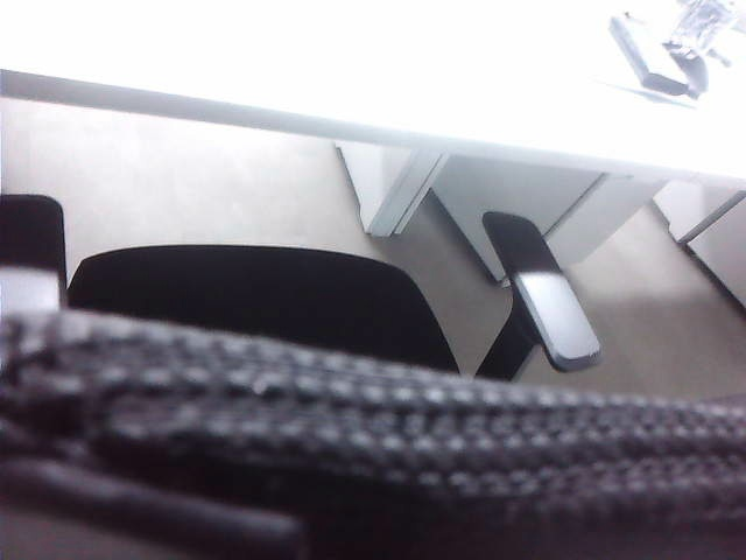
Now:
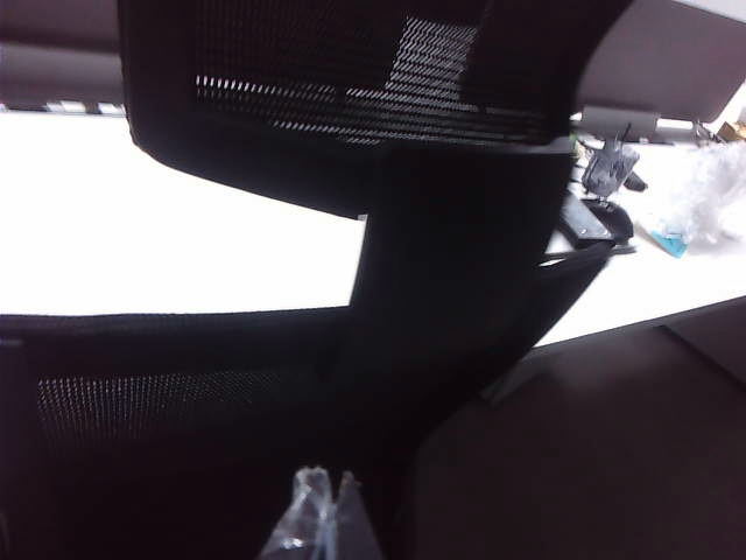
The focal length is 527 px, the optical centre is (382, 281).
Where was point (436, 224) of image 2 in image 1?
out of view
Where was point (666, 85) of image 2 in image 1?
out of view
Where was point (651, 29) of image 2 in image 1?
out of view
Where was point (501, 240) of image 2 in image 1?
out of view
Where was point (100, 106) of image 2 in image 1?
out of view
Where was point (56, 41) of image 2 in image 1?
out of view
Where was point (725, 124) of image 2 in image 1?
out of view
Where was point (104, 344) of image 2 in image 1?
out of view
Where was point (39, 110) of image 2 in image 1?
out of view
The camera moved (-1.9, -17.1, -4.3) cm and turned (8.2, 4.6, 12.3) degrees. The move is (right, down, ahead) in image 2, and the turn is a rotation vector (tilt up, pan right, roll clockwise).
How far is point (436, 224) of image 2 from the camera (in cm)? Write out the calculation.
In image 1: out of view, so can't triangulate
Depth by eye ≈ 25.9 cm
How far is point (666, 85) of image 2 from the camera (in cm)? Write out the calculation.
In image 1: out of view, so can't triangulate
Depth by eye ≈ 158.2 cm
